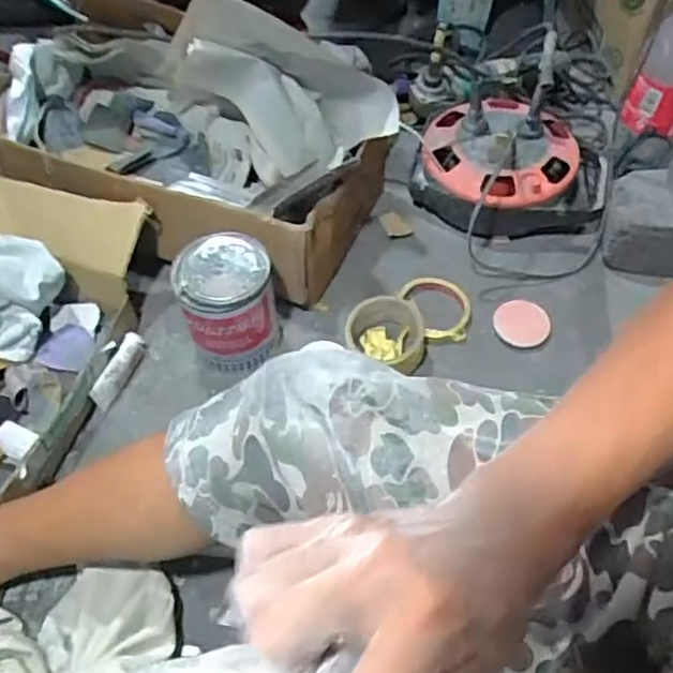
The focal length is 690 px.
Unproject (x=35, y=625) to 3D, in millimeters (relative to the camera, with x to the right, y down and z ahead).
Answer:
(-286, 275, 658)

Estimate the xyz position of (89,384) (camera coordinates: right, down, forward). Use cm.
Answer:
(-27.0, 5.2, 75.7)

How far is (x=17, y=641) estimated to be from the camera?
62.6cm

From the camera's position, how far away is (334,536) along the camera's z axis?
0.868 feet

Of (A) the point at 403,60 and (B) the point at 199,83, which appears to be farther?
(A) the point at 403,60

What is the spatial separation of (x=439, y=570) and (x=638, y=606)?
0.19 m

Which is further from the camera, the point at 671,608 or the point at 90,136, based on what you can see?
the point at 90,136

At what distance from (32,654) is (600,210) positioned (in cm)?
80.5

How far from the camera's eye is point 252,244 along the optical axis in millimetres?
750

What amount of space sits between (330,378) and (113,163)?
576 millimetres

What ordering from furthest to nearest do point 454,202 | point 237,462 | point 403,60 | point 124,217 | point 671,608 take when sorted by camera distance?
point 403,60
point 454,202
point 124,217
point 237,462
point 671,608

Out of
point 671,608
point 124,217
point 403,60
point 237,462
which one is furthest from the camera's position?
point 403,60

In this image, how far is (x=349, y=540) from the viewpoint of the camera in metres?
0.26

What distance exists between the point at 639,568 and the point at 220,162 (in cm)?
72.6

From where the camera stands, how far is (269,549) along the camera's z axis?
0.26 meters

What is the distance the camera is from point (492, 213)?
2.819ft

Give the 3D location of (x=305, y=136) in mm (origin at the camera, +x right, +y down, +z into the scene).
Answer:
(-38, -247, 855)

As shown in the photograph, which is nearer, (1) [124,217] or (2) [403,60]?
(1) [124,217]

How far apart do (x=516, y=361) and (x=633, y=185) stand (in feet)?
0.88

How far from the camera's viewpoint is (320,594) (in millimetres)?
231

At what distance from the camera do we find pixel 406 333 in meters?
0.84

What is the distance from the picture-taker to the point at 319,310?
86.1 centimetres

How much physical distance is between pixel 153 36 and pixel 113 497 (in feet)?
1.87
